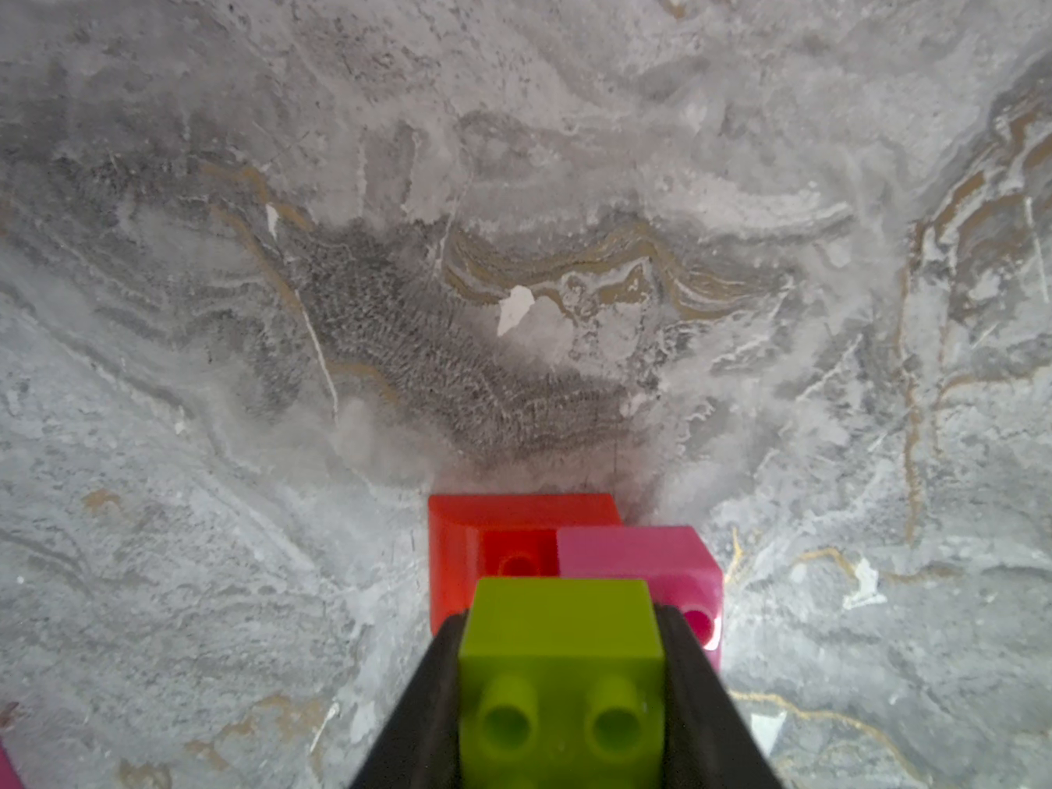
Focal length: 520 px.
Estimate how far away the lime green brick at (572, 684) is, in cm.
7.4
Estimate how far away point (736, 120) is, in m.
0.127
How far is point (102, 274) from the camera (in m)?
0.125
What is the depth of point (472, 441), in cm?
13.2
